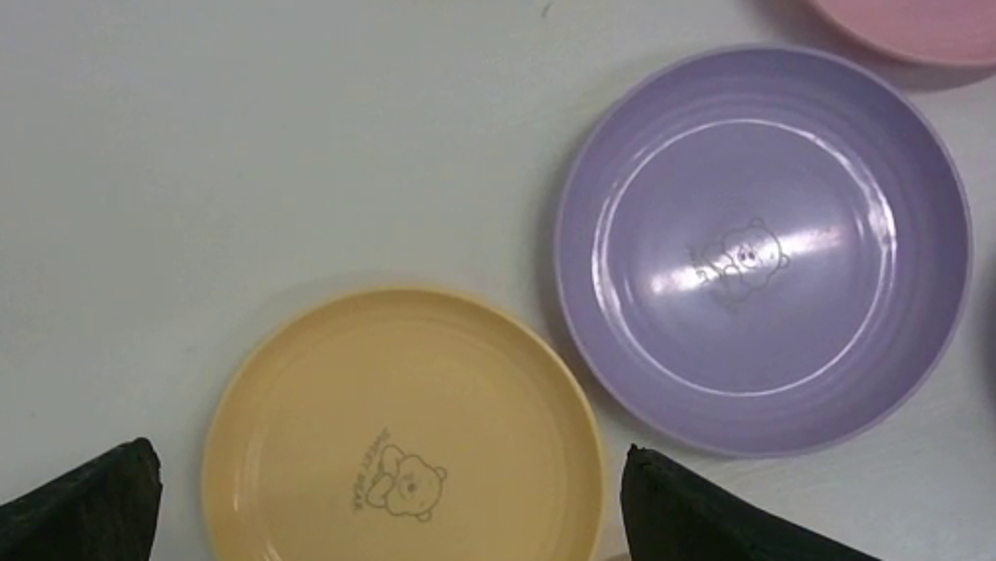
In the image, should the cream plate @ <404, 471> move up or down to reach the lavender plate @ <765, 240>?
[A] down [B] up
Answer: [B]
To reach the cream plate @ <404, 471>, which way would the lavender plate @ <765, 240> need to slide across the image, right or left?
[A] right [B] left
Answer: [B]
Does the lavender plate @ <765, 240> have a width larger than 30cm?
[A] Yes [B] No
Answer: [B]
